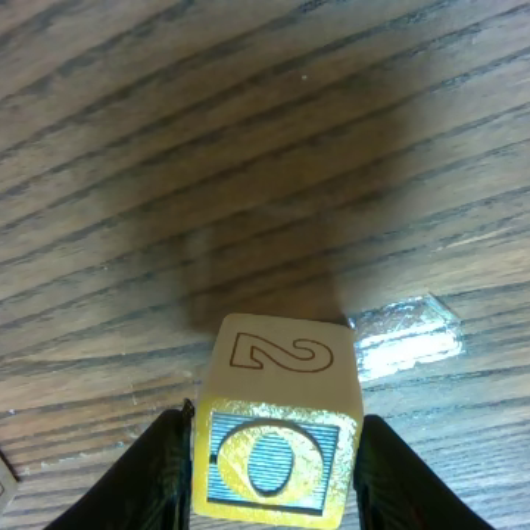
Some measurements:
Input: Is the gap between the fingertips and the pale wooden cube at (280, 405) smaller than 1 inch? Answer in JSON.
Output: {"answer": true}
